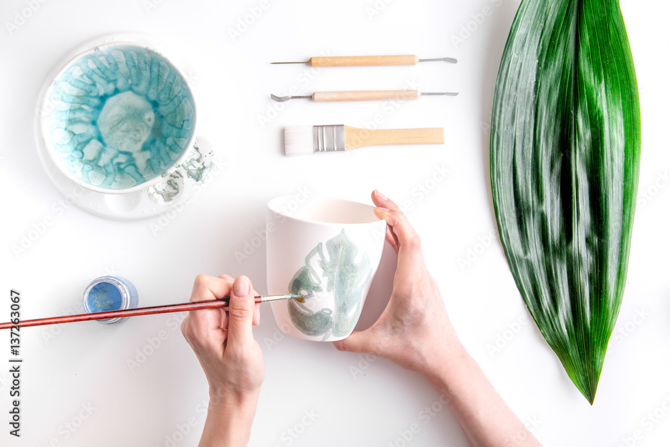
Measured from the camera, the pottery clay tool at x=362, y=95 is 18.6 inches away.
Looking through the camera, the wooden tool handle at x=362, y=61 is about 18.6 inches away.
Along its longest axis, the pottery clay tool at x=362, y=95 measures 7.4 inches.
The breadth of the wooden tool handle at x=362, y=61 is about 0.4 inches.
